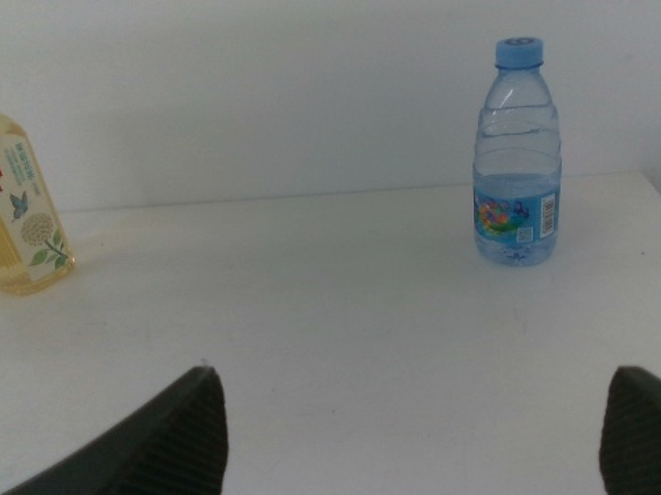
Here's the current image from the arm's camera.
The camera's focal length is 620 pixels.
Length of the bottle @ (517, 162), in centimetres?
16.6 cm
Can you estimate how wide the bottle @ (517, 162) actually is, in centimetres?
5.9 cm
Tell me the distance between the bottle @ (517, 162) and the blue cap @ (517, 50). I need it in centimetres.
7.8 cm
